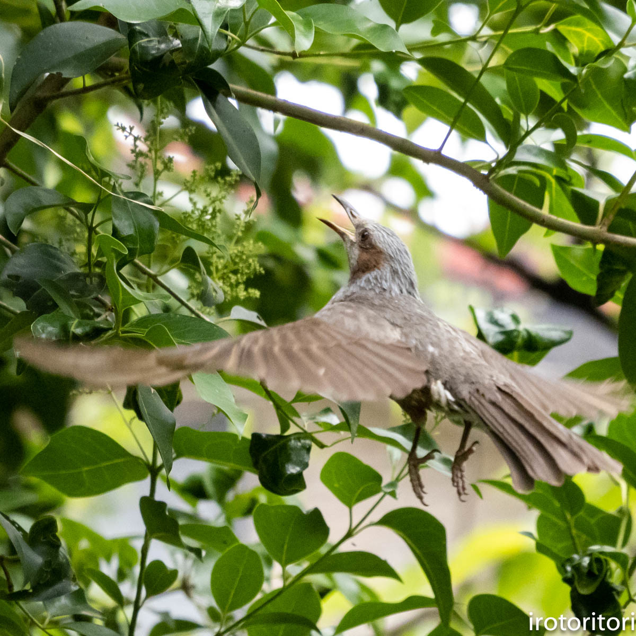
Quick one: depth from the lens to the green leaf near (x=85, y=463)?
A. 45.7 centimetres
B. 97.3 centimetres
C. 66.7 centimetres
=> C.
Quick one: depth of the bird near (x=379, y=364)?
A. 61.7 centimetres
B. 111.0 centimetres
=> A.
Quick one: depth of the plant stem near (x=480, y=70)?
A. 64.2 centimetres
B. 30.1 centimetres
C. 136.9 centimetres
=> A.
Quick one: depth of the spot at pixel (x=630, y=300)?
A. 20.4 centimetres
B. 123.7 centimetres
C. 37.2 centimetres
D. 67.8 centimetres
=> D.
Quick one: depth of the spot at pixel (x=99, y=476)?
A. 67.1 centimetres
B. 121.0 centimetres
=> A.
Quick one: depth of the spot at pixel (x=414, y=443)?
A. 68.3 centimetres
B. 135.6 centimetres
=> A.
